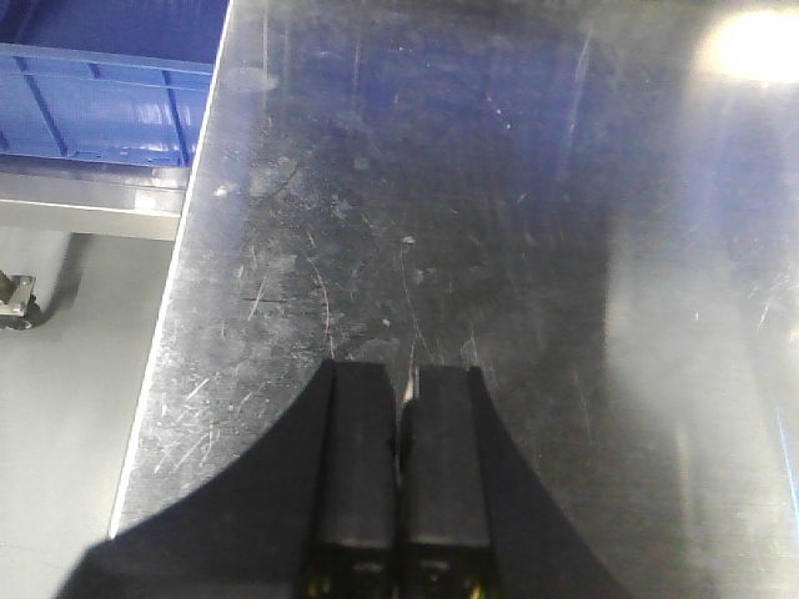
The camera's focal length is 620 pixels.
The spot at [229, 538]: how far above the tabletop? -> 159 mm
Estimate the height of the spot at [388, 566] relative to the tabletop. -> 148 mm
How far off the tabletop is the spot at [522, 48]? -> 0 mm
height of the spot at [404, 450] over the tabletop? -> 141 mm
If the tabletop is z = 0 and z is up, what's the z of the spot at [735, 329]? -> 0 mm
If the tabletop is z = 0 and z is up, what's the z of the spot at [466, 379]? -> 132 mm
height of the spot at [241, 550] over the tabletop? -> 161 mm
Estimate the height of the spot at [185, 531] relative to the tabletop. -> 157 mm
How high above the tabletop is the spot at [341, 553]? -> 150 mm
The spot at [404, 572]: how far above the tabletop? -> 147 mm
